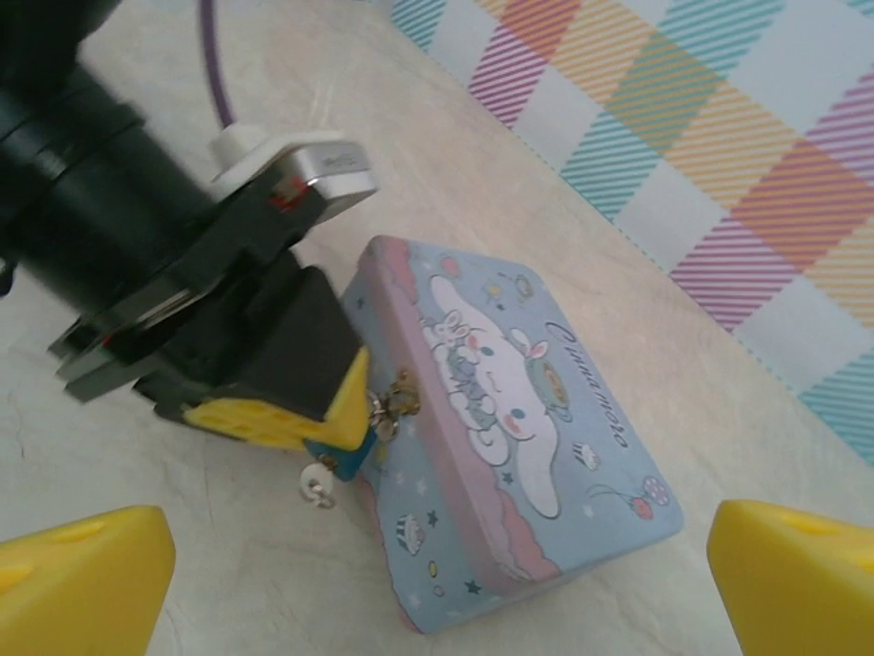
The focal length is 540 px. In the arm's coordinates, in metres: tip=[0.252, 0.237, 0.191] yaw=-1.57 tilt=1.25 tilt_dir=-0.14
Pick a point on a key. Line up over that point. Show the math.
Key: at (318, 480)
Where the gripper would land: below the image
Offset right in the image ≈ -0.005 m
Offset up in the image ≈ 0.062 m
Image right, in the arm's axes = (cos(yaw), sin(yaw)) = (cos(-1.57), sin(-1.57)) = (0.001, -1.000)
Image up, in the arm's axes = (-sin(yaw), cos(yaw)) = (1.000, 0.001)
Move = offset right × image right + offset up × image up = -0.005 × (0.001, -1.000) + 0.062 × (1.000, 0.001) = (0.062, 0.005) m
New position = tip + move = (0.252, 0.237) + (0.062, 0.005) = (0.314, 0.242) m
Distance to move = √(0.062² + 0.005²) = 0.062 m
Lined up before the move (within 0.02 m)? 0.062 ≥ 0.02, so no
